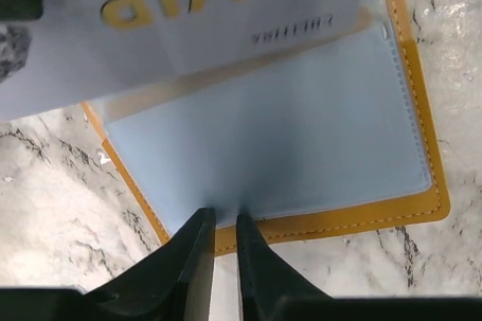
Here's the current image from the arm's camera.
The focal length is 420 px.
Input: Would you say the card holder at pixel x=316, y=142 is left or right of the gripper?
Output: Right
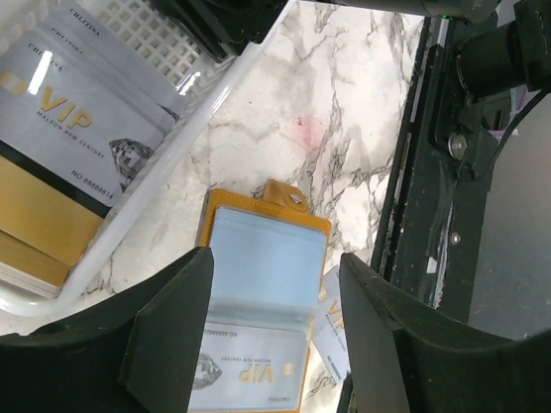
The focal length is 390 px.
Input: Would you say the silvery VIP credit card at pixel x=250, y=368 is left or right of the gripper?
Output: Left
